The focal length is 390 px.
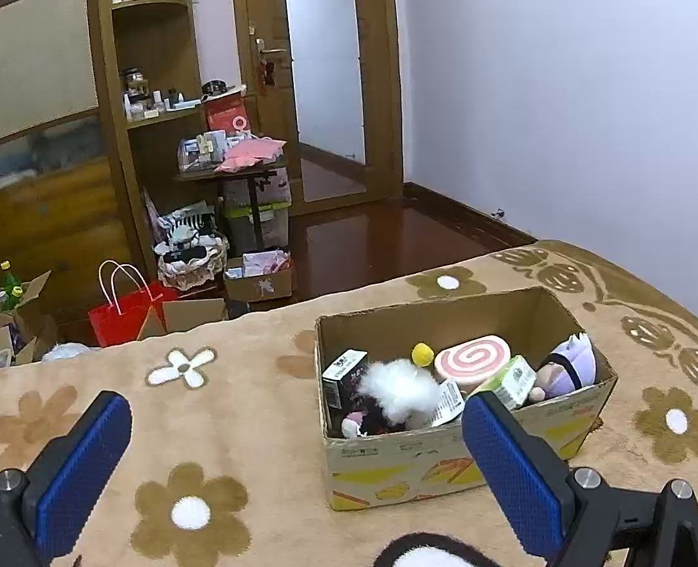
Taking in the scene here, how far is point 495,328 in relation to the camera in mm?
398

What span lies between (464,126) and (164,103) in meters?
1.427

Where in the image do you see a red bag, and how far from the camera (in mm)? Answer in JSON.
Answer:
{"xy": [124, 311], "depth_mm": 890}

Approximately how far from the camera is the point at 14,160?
1001 millimetres

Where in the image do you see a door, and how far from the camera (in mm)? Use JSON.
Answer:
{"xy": [322, 75], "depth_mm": 1953}

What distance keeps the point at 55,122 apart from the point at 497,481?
1449 millimetres

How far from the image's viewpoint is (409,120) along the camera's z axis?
7.380 feet

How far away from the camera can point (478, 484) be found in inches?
12.10

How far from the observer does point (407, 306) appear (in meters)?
0.370

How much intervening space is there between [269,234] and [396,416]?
60.10 inches

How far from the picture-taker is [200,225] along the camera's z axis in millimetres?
1384

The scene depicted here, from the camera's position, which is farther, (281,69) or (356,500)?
(281,69)

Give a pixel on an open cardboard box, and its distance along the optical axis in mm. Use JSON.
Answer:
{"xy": [456, 470], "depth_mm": 282}

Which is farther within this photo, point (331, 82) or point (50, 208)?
point (331, 82)

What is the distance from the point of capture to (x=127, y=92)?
1154 millimetres

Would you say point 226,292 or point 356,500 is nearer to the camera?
point 356,500

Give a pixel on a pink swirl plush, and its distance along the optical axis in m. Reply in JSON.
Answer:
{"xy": [472, 355], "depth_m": 0.381}

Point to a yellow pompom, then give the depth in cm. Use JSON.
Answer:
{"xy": [423, 355], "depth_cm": 27.7}

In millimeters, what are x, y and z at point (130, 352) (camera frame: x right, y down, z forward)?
(-307, 99, 492)

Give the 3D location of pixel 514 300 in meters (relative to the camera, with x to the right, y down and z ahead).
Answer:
(0.172, 0.017, 0.383)

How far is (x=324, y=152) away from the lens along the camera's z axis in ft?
7.113

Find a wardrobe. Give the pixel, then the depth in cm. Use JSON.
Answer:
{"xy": [15, 106], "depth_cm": 85.4}

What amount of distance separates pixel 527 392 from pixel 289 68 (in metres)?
1.991
